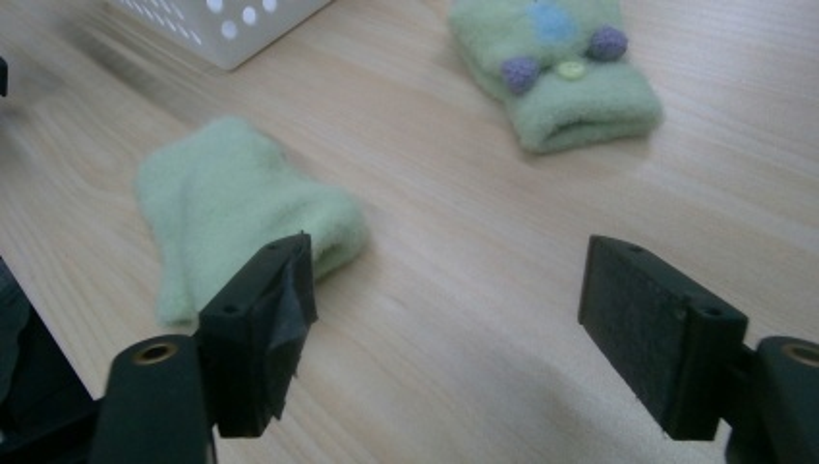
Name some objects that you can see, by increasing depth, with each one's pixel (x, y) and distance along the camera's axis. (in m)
light green sock: [211, 198]; 0.168 m
light green sock: [559, 70]; 0.178 m

